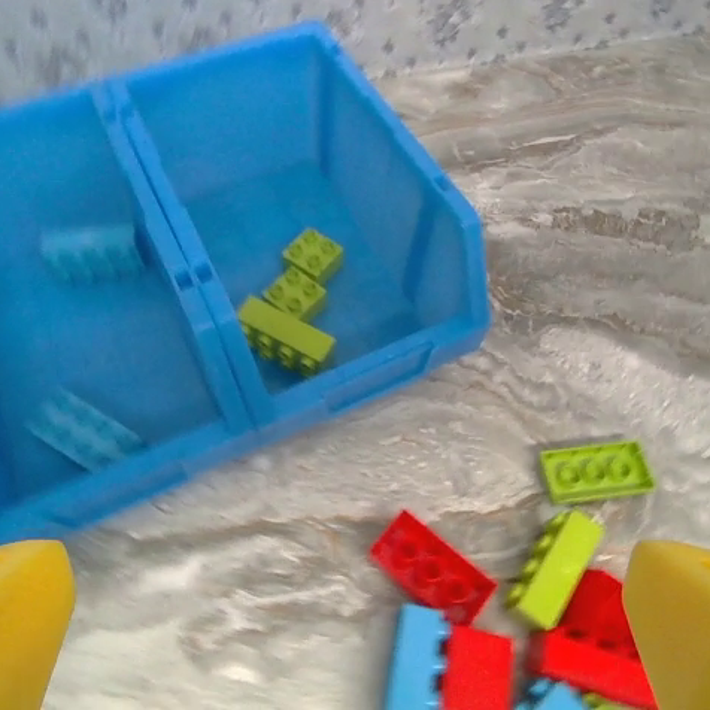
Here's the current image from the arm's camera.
Suppose the image is a map with north at the bottom. Is the blue brick near (418,664) north of the lime brick near (597,472)? -> yes
Suppose something hits the lime brick near (597,472) on the side next to the blue brick near (418,664). Does the lime brick near (597,472) move left or right in the image? -> right
If y grows downward from the top of the photo, does the blue brick near (418,664) have a smaller y than the lime brick near (597,472)? -> no
To stack the lime brick near (597,472) on top of the blue brick near (418,664), which way across the picture must the lime brick near (597,472) be moved, right or left? -> left
